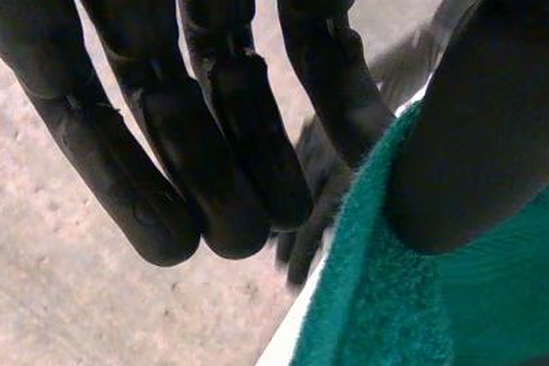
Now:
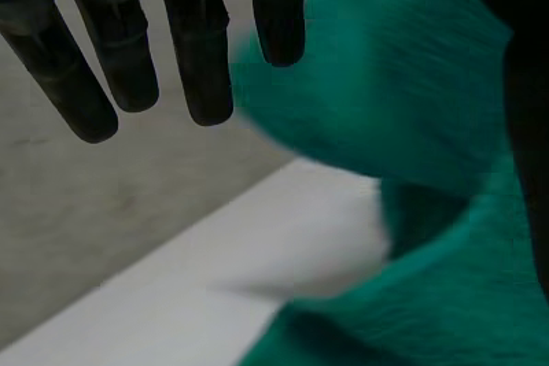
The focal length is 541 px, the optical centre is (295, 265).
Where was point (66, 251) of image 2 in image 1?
[228, 345]
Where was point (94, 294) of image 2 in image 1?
out of view
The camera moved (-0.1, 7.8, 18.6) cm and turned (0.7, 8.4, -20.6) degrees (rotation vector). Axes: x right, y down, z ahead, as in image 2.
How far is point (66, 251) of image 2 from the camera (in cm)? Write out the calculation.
Same point in image 1: (228, 345)
Lens distortion: small
Without the rotation = (228, 345) rotated by (-0.7, -8.4, 20.6) degrees = (121, 310)
Shift in y = 310 - 251 = 59 px
Pixels from centre = 310 - 265 = 45 px
Depth = (focal length · move down - pixels from centre · move ahead) / shift = (541 · 7.8 - 45 · 18.6) / 59 = (4219.8 - 837) / 59 = 3382.8 / 59 = 57.3 cm
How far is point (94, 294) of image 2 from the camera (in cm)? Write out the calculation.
Same point in image 1: out of view, so can't triangulate
Depth ≈ 57.1 cm
